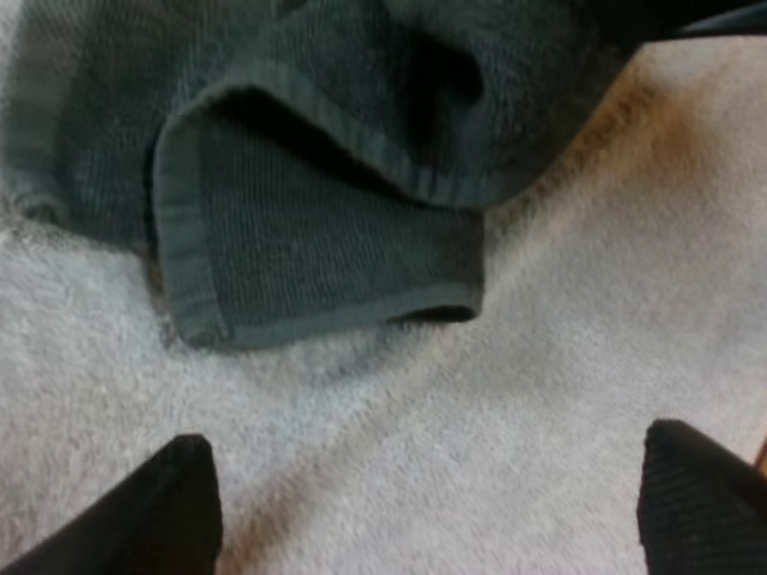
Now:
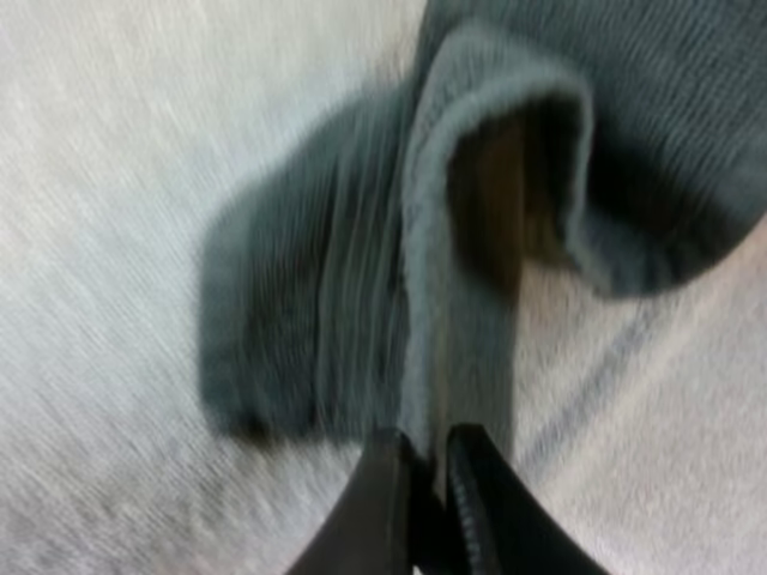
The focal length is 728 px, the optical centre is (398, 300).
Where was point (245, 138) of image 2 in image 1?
out of view
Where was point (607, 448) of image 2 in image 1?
[448, 344]
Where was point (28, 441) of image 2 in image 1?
out of view
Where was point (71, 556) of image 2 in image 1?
out of view
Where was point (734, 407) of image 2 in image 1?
[575, 320]
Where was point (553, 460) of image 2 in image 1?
[390, 349]
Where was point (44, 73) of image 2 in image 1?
out of view
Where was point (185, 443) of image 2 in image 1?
out of view
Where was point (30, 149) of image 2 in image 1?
out of view
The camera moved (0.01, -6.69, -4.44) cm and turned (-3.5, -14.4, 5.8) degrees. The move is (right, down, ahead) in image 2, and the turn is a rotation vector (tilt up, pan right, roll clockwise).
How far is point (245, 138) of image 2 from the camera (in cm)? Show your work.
Match in image 1: out of view, so can't triangulate
Estimated depth ≈ 30.9 cm
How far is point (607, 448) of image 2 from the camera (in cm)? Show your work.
Match in image 1: (448, 344)
Lens distortion: small
With the camera's turn undone = (448, 344) rotated by (3.5, 14.4, -5.8) degrees = (641, 285)
Disparity in y = 285 - 448 = -163 px
Pixels from centre = 285 - 300 = -15 px
Depth = (focal length × move down - pixels from centre × move ahead) / disparity = (728 × (-6.69) - (-15) × (-4.44)) / (-163) = (-4870.32 - 66.6) / (-163) = -4936.92 / (-163) = 30.3 cm
